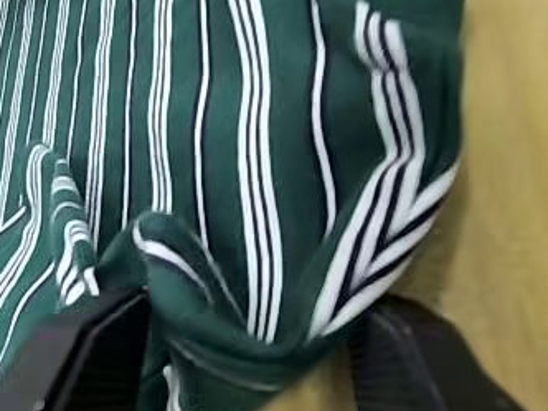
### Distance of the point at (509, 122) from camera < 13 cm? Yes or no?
Yes

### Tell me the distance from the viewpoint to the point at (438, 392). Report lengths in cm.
~6.3 cm

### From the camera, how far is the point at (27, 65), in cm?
~24.4 cm

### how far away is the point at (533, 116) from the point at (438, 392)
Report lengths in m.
~0.063 m

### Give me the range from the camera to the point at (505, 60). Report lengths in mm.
~108 mm

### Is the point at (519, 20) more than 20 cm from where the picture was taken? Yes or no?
No

